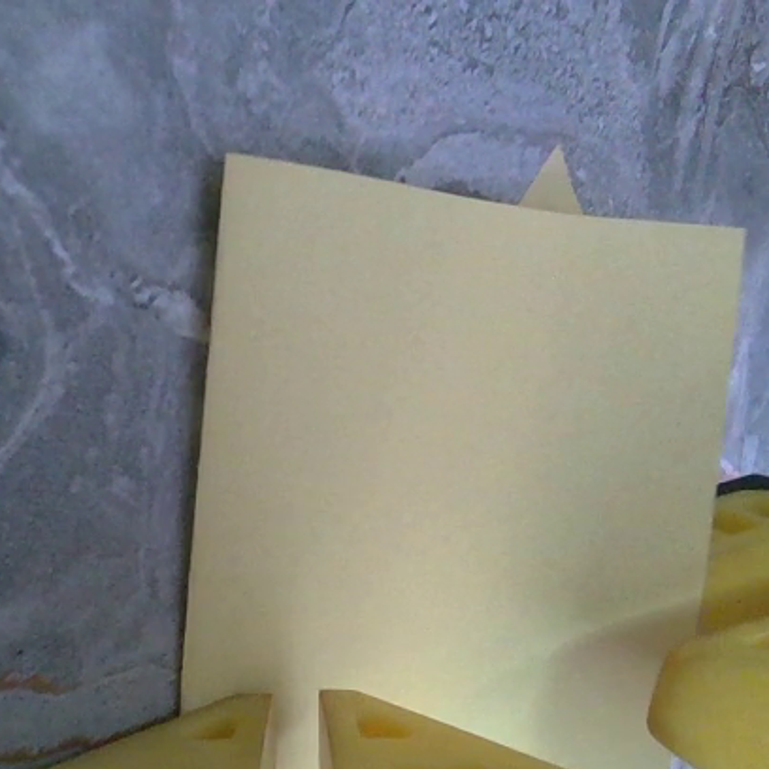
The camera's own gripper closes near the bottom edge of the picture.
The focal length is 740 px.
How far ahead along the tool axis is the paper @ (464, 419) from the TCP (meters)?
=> Approximately 0.025m.
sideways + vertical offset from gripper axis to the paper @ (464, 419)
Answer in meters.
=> Right by 0.023m and up by 0.032m.
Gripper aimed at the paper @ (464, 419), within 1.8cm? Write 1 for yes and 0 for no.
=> 0
